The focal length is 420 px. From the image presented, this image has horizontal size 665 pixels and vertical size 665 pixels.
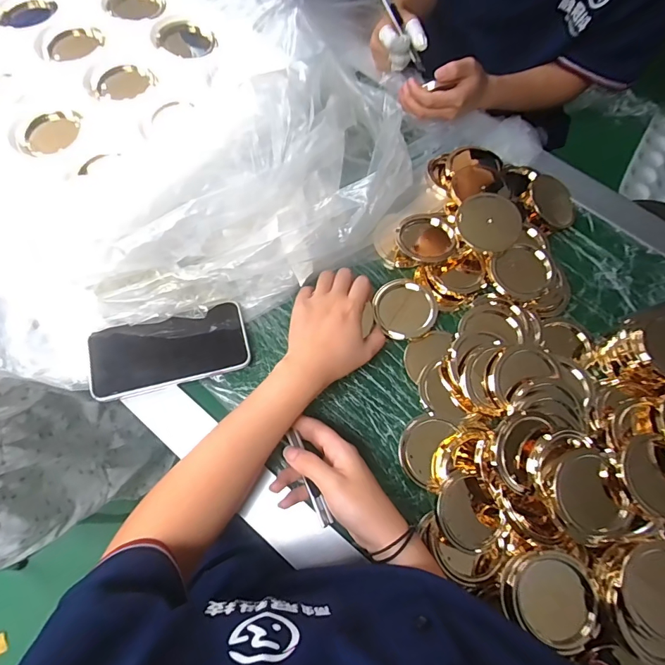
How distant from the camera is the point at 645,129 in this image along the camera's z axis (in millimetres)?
1531

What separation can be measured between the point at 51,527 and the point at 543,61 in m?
1.104

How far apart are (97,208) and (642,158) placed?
177.6 centimetres

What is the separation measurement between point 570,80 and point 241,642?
2.440 feet

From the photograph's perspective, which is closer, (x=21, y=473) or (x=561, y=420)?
(x=561, y=420)

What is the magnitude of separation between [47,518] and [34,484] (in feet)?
0.213

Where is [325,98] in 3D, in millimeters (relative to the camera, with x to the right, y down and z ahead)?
(-7, -257, 459)

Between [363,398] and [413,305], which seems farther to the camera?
[413,305]

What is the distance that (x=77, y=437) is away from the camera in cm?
76.4

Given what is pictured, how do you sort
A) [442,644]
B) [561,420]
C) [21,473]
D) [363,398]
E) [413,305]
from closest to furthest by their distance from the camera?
[442,644] → [561,420] → [363,398] → [413,305] → [21,473]

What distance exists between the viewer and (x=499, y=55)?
2.213 ft

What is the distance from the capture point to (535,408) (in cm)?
39.9

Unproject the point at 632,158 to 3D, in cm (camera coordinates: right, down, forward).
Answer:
(109.3, -63.6, 152.3)

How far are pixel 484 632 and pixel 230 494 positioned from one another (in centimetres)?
20.7

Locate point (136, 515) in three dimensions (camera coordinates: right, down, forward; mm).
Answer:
(-150, 140, 320)

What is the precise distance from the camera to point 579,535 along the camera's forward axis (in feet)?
1.127

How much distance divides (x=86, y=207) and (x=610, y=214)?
667mm

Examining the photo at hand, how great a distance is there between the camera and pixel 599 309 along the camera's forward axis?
48.7 cm

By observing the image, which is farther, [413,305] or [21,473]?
[21,473]

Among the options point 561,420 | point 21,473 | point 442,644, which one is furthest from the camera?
point 21,473

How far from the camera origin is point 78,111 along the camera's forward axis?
0.458 meters

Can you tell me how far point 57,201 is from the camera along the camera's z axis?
0.448 metres

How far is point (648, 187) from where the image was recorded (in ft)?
4.568
